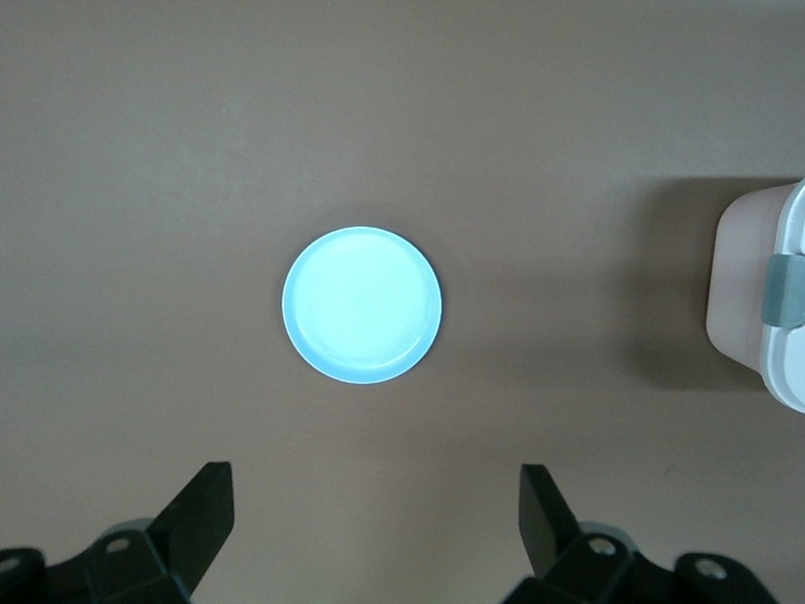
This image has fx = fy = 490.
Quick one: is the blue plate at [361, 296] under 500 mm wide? Yep.
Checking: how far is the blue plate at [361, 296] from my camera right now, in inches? 23.0 in.
